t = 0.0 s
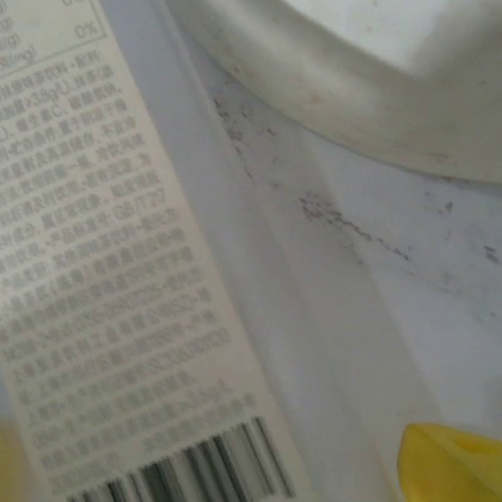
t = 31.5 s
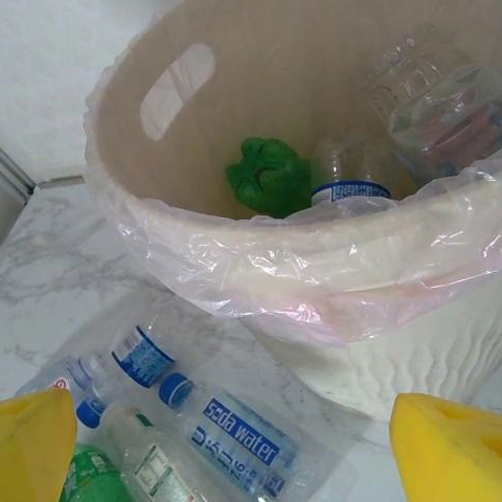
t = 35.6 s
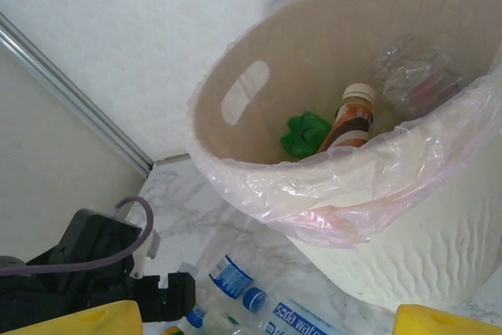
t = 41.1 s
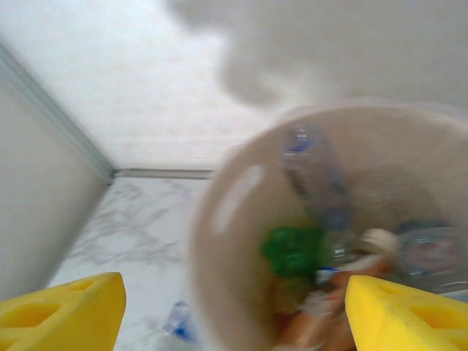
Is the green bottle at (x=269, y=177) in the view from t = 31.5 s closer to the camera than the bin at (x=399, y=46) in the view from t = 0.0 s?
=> No.
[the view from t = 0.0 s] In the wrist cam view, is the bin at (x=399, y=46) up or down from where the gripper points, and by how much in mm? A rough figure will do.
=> Up 72 millimeters.
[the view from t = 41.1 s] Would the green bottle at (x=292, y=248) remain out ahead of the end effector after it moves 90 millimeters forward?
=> Yes.
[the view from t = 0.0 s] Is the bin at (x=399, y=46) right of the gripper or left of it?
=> Right.
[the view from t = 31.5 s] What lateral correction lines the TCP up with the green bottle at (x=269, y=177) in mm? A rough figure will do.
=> Right 26 millimeters.
